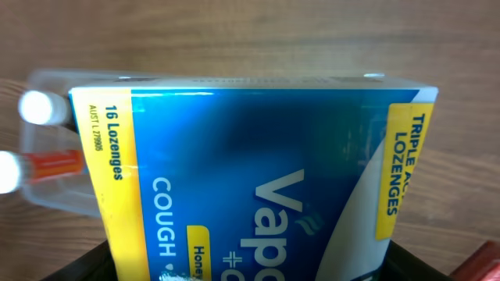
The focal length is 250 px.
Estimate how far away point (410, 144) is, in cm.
5.9
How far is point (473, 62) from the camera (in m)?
0.254
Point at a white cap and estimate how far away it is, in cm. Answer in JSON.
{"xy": [44, 106], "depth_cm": 22.0}
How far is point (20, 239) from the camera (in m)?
0.368
